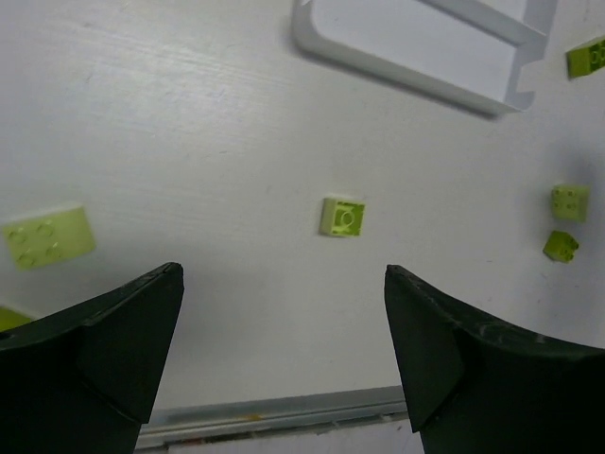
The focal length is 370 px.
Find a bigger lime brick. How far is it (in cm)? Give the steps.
Location: (47, 237)
Opposite edges: (43, 214), (55, 263)
Apparent span = sqrt((55 - 43)**2 + (263 - 214)**2) = 50 px
Physical span ~ 3.4 cm
Depth = focal length * physical span / apparent span = 370 * 3.4 / 50 = 25.2 cm
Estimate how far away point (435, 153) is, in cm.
38.8
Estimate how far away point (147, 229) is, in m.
0.289
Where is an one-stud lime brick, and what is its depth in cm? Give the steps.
Location: (342, 216)
Opposite edges: (321, 215), (362, 221)
Apparent span = sqrt((362 - 321)**2 + (221 - 215)**2) = 41 px
Physical span ~ 3.8 cm
Depth = focal length * physical span / apparent span = 370 * 3.8 / 41 = 34.3 cm
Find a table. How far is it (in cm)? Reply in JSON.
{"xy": [189, 113], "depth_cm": 28.5}
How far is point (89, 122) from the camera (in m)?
0.260
